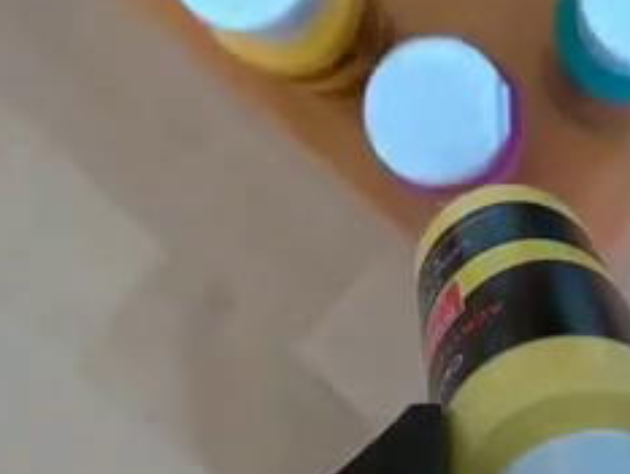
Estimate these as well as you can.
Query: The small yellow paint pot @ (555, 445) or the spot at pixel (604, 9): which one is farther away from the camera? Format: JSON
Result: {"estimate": "spot at pixel (604, 9)"}
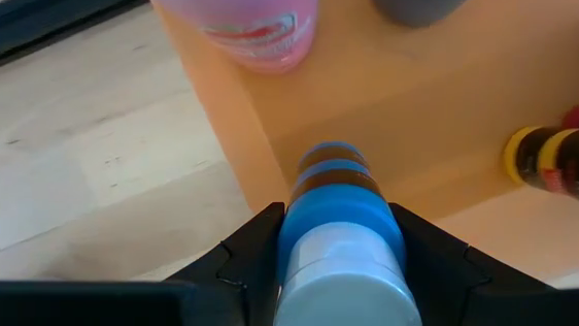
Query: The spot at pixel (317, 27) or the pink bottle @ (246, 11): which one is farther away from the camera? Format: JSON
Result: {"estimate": "spot at pixel (317, 27)"}
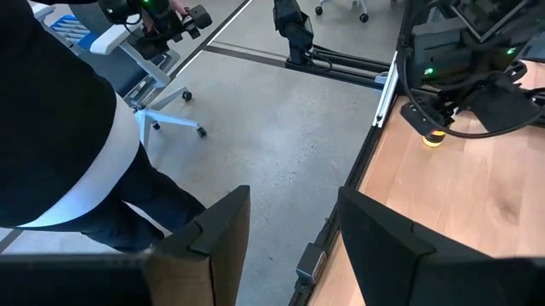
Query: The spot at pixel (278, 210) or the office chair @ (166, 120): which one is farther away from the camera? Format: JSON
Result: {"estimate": "office chair @ (166, 120)"}
